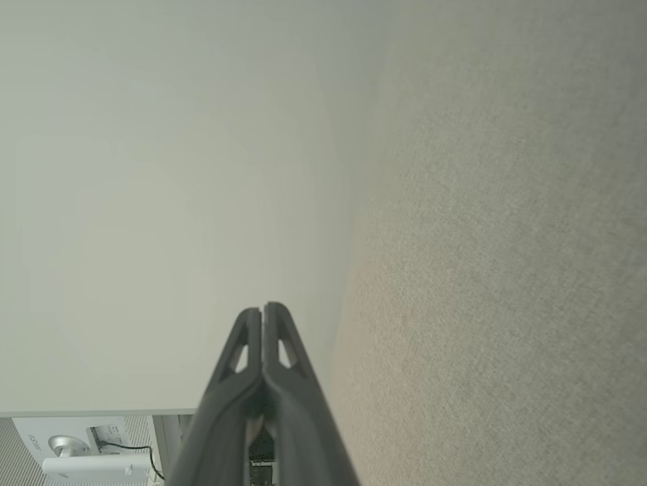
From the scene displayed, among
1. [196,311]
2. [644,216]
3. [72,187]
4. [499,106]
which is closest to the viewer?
[644,216]

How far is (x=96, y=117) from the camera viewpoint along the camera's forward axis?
2.066ft

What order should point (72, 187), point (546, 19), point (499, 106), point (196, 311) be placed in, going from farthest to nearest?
1. point (196, 311)
2. point (72, 187)
3. point (499, 106)
4. point (546, 19)

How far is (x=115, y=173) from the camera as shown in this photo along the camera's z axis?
26.59 inches

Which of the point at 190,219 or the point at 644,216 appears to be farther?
the point at 190,219

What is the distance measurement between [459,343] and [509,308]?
0.049 meters

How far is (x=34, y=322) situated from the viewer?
0.777 meters

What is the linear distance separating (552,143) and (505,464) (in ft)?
0.484

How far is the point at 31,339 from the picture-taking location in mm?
794

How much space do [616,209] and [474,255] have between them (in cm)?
8.3

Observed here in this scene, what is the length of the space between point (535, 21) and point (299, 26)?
513mm

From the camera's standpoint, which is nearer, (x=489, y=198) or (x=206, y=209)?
(x=489, y=198)

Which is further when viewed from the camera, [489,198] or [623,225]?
[489,198]

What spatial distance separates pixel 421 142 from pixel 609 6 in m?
0.150

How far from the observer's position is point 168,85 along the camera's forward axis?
2.074 feet

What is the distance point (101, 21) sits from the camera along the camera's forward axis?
0.574 m

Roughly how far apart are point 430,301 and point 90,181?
0.638 metres

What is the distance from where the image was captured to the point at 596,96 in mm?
163

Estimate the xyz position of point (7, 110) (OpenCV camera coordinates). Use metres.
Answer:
(-0.514, -0.218, 0.595)

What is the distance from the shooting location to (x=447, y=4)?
0.275 metres

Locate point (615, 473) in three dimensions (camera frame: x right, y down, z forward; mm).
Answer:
(102, 81, 156)

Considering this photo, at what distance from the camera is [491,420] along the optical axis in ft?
0.711

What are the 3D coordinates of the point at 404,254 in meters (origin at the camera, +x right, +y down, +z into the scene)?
(0.059, 0.008, 0.320)
